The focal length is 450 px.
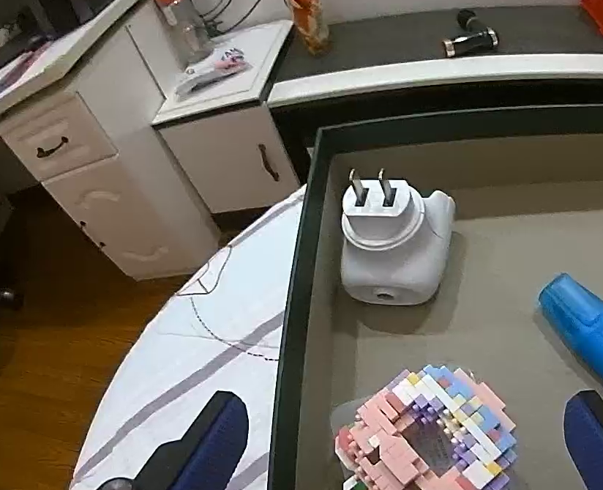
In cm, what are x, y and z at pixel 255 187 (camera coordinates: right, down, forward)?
(-12.3, -14.9, 118.1)

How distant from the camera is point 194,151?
1.099 m

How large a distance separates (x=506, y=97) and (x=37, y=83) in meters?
0.973

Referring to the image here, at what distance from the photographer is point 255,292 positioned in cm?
25.3

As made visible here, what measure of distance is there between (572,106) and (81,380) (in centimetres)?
138.4

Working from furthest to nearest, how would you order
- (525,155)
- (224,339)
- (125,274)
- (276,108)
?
(125,274) → (276,108) → (224,339) → (525,155)

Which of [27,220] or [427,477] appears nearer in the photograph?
[427,477]

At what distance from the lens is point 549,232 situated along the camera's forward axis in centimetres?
20.9

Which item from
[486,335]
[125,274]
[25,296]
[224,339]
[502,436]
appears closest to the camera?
[502,436]

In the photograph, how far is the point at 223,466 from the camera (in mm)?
98

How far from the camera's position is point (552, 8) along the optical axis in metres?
0.931

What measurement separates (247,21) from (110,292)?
3.018ft

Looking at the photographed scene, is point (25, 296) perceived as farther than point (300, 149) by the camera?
Yes

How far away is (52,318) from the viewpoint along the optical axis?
1423mm

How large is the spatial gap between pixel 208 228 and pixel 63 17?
2.338 ft

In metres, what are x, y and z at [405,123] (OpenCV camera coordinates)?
(0.050, -0.062, 0.218)

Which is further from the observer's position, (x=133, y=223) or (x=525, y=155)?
(x=133, y=223)

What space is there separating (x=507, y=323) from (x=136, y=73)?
1.043 m

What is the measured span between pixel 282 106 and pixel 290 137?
9.1 centimetres

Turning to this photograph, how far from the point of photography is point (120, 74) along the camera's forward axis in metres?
0.927

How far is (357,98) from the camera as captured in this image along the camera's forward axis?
92.2cm

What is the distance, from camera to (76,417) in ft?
3.727

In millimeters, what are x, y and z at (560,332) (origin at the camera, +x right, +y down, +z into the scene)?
(112, 38, 172)
